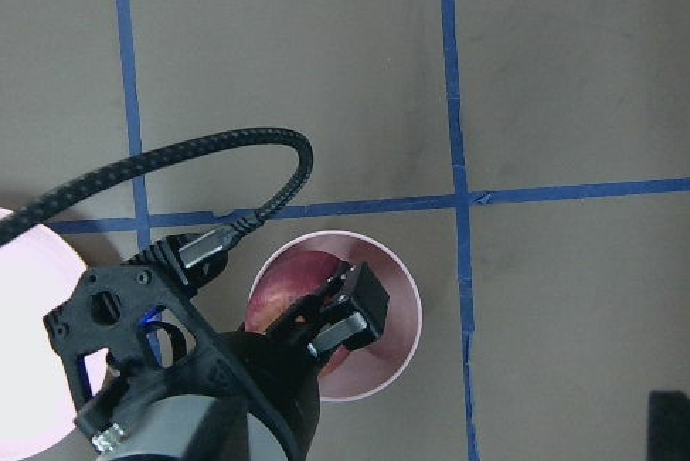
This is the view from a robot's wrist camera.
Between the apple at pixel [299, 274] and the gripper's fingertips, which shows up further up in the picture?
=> the apple at pixel [299, 274]
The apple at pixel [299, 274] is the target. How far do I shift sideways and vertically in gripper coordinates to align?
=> 8.0cm to the left, 4.1cm down
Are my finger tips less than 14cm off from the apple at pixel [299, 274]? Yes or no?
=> no
